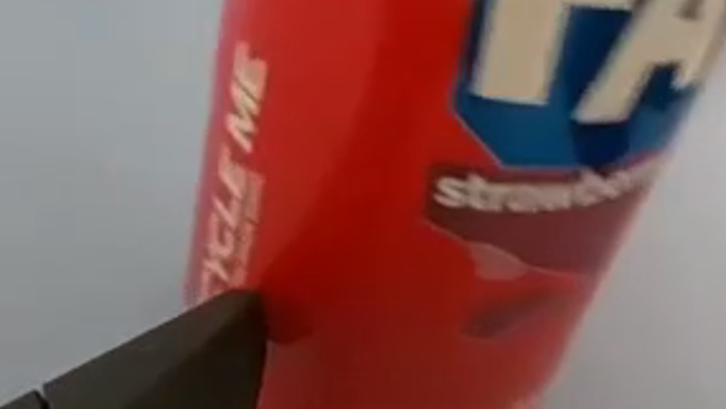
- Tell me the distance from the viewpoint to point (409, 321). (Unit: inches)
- 4.4 in or so.
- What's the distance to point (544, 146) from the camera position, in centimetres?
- Roughly 9.5 cm from the viewpoint.
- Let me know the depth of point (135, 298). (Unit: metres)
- It's 0.161 m away.
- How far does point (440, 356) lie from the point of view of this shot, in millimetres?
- Roughly 115 mm.
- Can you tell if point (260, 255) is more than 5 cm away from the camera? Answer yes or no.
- yes
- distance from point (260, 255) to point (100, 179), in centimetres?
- Estimated: 8.6 cm.
